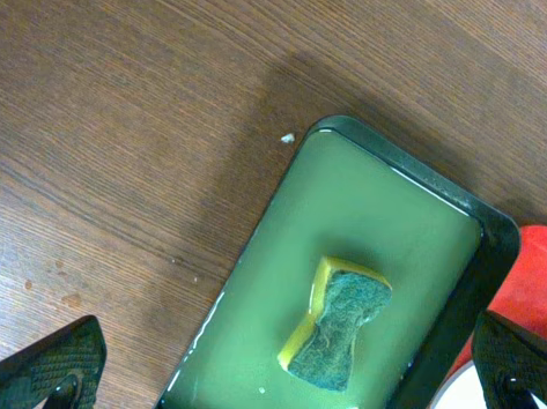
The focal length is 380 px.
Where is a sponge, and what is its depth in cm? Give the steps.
Location: (350, 291)
Edge pixels: (310, 382), (361, 267)
Apparent span = √((361 - 310)² + (382 - 267)²) = 126 px
Real span ≈ 9.4 cm
Distance = focal length × real span / apparent span = 380 × 9.4 / 126 = 28.3 cm
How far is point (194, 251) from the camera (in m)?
0.284
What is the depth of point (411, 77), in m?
0.295
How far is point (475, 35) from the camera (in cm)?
30.0
